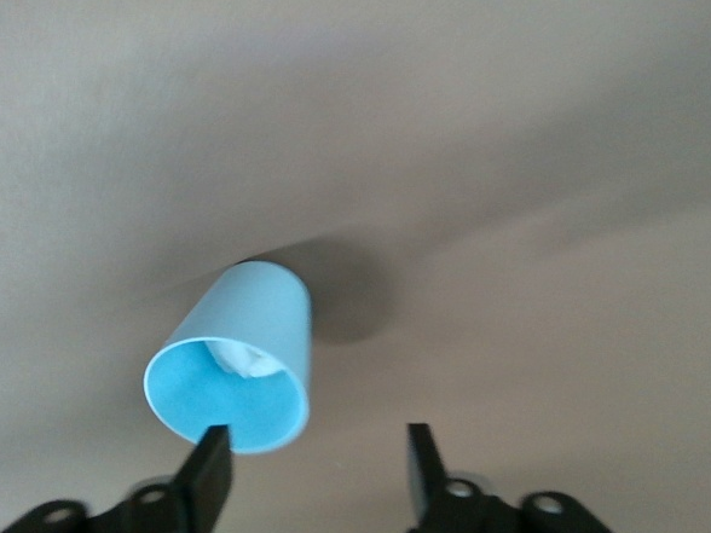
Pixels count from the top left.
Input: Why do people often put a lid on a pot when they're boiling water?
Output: A lid traps heat and steam, so the water boils sooner and uses less energy.
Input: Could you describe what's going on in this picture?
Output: A light blue cup sits on a plain, pale surface with something white inside it. Two black gripper fingers reach in from the bottom edge, one of them close to the cup's rim. Soft shadows stretch across the otherwise empty surface.
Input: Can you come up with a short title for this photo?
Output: Gripper Meets Blue Cup.
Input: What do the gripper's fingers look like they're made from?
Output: They look like black plastic or painted metal, held with shiny metal fasteners.
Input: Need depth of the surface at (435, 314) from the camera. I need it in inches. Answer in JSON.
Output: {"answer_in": 11}
